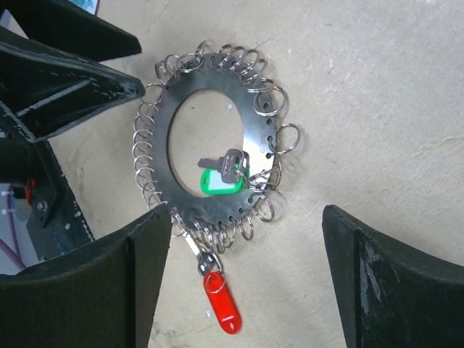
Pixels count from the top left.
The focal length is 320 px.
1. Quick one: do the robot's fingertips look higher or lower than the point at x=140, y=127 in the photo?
The robot's fingertips are lower in the photo.
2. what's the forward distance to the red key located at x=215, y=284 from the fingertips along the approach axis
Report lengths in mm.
Approximately 7 mm.
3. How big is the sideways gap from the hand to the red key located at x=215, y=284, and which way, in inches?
1.0 in left or so.
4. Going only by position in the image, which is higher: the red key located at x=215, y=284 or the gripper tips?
The gripper tips are higher in the image.
